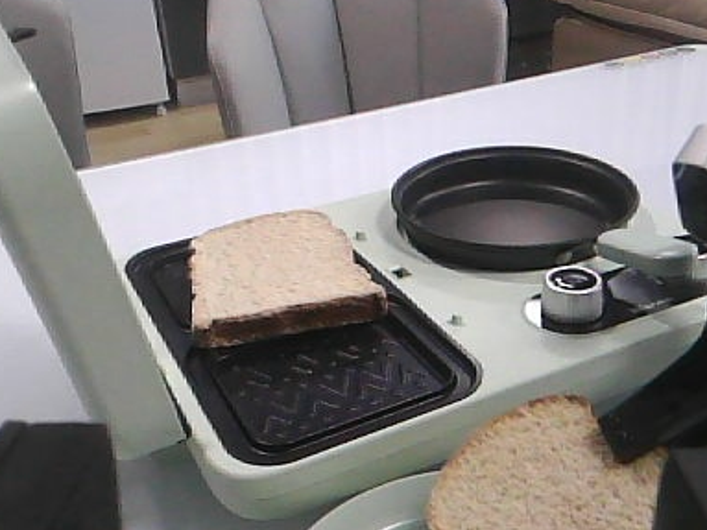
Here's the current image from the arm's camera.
The picture puts the surface at (654, 351) at a depth of 48.4 cm.
From where the picture was taken, the surface at (283, 240) is about 57.0 cm away.
The surface at (133, 296) sits 55.5 cm from the camera.
By my estimate, the surface at (242, 213) is 79.3 cm from the camera.
The surface at (109, 294) has a depth from the camera of 33.1 cm.
From where the picture was taken, the surface at (558, 359) is about 46.3 cm away.
The camera depth at the surface at (325, 300) is 49.8 cm.
The actual distance between the surface at (109, 294) and the surface at (242, 213) is close to 46.5 cm.
